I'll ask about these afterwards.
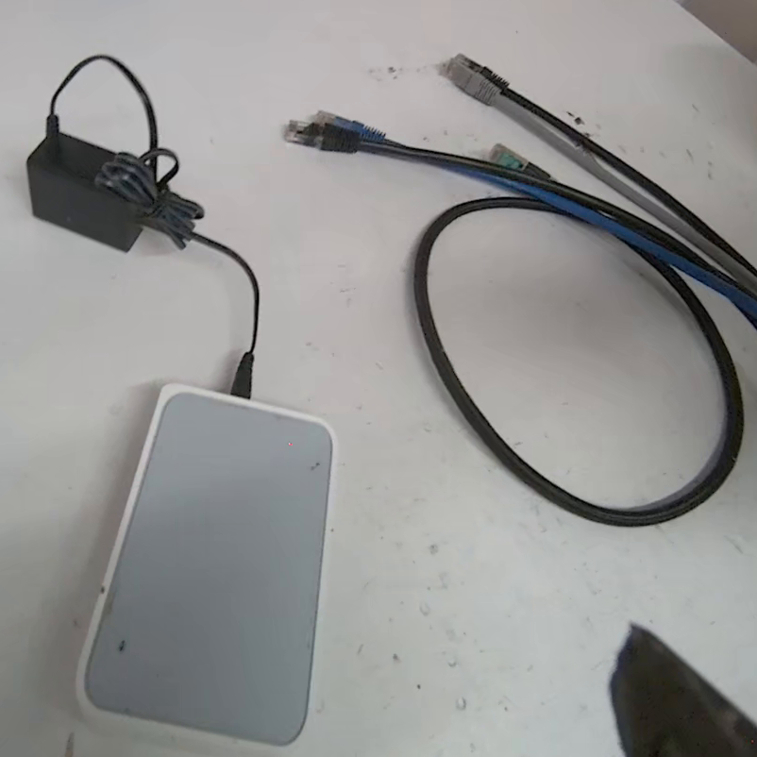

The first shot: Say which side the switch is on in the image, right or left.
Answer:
Left.
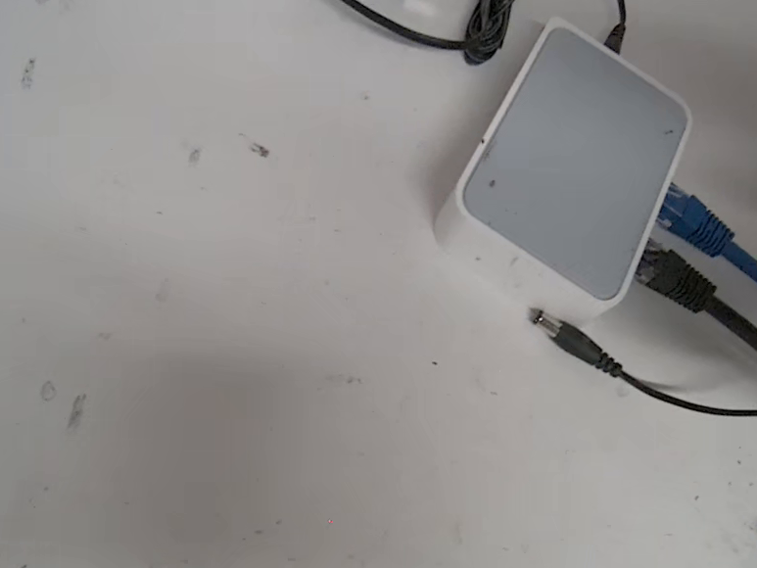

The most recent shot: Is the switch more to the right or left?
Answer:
Right.
